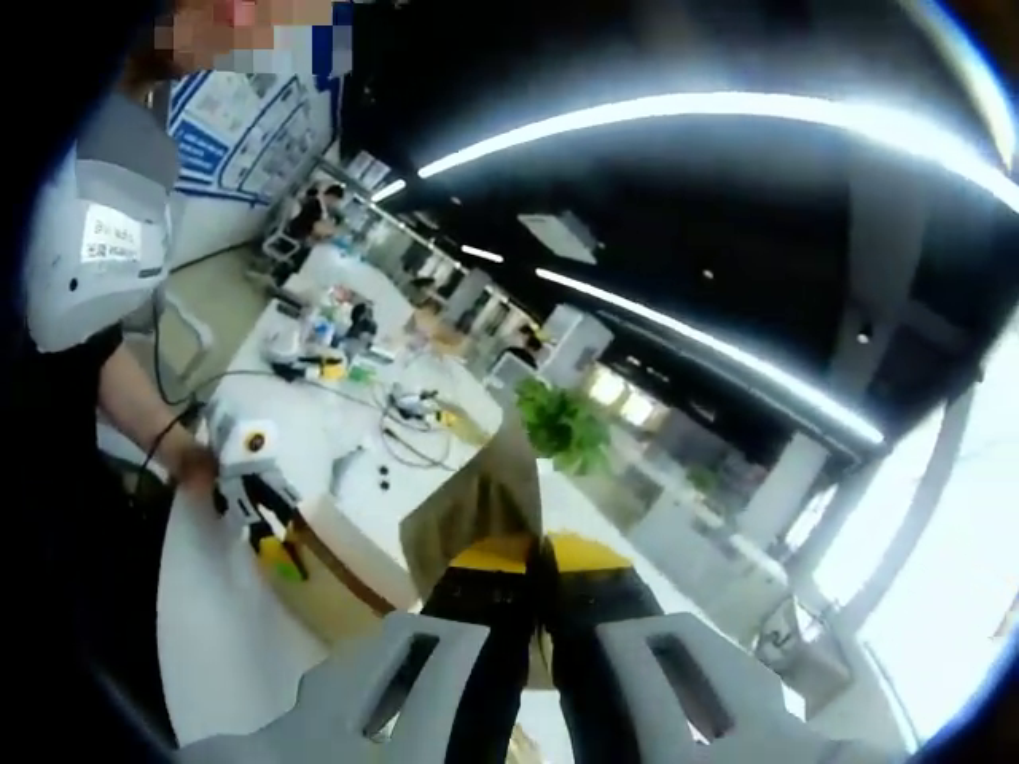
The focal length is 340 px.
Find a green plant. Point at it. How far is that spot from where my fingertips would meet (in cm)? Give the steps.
Where the fingertips would meet: pixel (563, 520), depth: about 12.8 cm
Green plant: pixel (567, 433), depth: about 92.5 cm
Ahead = object depth - fingertip depth = 92.5 - 12.8 = 79.7 cm
Right of the fingertips: about 7.7 cm
Down from the fingertips: about 8.6 cm
Total distance = sqrt(ahead^2 + right^2 + down^2) = sqrt(79.7^2 + 7.7^2 + 8.6^2) = 80.5 cm
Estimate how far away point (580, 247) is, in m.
3.989
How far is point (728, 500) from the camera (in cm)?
475.0
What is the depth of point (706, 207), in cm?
223.4
